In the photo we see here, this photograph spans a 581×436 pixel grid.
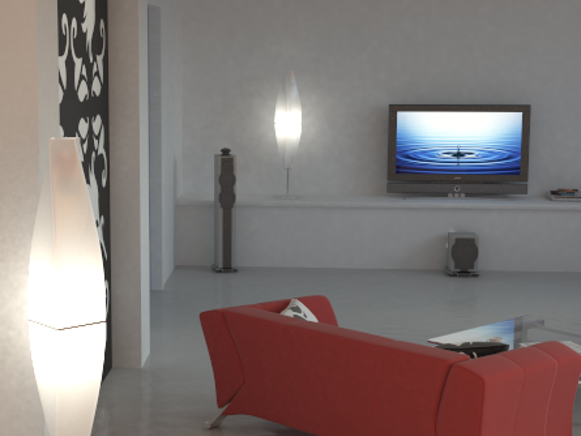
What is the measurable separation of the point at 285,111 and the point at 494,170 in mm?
2126

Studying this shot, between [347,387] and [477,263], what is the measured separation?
548cm

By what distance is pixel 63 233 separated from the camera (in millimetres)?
4394

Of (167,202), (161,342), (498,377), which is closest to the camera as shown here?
(498,377)

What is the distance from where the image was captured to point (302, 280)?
423 inches

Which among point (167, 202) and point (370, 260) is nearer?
point (167, 202)

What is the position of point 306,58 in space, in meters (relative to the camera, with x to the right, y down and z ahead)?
(0.15, -1.60, 11.65)

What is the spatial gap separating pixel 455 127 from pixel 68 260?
7.56 metres

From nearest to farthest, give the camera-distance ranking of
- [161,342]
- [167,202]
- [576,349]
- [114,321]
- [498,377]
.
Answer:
[498,377]
[576,349]
[114,321]
[161,342]
[167,202]

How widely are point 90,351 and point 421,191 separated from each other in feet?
24.3

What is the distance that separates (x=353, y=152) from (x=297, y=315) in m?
5.63

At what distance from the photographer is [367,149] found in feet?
38.6

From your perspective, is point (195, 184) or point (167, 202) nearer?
point (167, 202)

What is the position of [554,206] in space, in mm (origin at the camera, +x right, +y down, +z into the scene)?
(2474, -105, 11167)

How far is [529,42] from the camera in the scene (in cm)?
1159

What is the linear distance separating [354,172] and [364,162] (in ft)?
0.49

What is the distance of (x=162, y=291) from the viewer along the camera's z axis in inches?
399

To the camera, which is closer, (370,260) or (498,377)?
(498,377)

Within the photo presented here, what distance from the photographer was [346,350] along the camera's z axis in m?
5.65

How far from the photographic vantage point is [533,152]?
11.7 metres

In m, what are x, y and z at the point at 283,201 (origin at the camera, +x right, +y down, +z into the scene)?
(-0.07, -0.16, 11.23)

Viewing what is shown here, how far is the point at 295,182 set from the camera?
11.8m

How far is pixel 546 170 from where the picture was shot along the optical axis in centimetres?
1177
